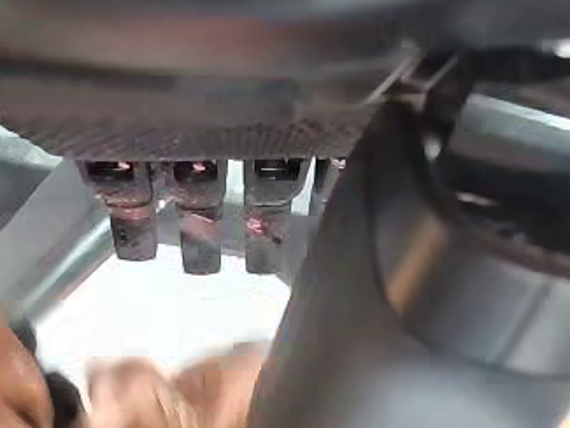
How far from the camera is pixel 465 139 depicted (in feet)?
0.21

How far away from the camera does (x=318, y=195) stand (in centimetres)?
15.2

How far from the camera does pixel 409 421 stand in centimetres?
6.9

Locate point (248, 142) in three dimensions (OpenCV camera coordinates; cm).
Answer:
(-0.5, -1.0, 8.0)

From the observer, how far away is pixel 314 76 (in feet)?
0.20

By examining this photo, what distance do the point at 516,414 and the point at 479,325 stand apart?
16 millimetres

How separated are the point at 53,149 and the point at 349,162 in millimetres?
46

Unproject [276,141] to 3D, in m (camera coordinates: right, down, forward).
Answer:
(-0.001, -0.010, 0.080)

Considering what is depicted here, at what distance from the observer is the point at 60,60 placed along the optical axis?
0.191 feet

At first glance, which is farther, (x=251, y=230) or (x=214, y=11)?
(x=251, y=230)

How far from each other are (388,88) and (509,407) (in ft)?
0.14

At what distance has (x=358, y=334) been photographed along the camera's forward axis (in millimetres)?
68

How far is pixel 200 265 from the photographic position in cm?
16.3

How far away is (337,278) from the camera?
72 millimetres

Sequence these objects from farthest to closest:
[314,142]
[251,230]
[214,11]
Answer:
[251,230]
[314,142]
[214,11]

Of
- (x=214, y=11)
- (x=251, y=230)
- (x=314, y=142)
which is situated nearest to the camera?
(x=214, y=11)

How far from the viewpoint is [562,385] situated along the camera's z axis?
0.07m

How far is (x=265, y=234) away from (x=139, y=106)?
94 mm

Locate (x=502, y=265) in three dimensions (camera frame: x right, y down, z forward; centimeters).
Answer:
(2.3, 0.6, 5.8)

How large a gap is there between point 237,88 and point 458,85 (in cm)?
2.4

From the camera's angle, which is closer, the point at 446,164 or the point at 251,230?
the point at 446,164
